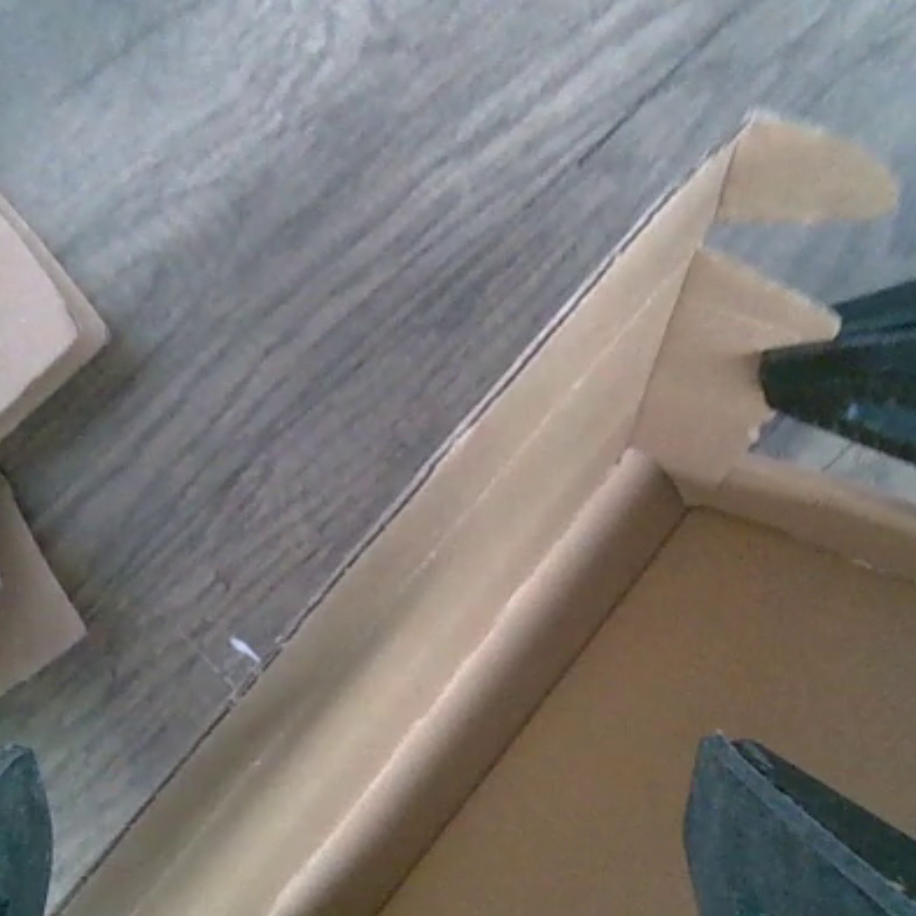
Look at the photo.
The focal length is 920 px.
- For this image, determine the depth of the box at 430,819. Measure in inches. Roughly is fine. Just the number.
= 11
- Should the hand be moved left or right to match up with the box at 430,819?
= right
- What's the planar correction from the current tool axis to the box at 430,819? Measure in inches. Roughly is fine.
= right 1 and down 5
